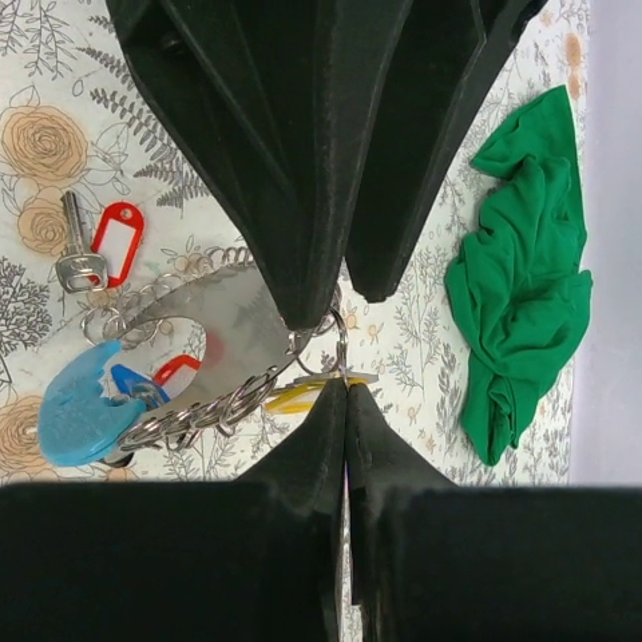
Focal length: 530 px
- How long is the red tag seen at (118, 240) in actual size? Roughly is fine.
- close to 4 centimeters
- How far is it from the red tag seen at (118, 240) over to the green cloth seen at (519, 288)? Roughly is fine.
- Somewhere around 36 centimeters.
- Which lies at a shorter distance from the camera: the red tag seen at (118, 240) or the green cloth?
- Should be the red tag.
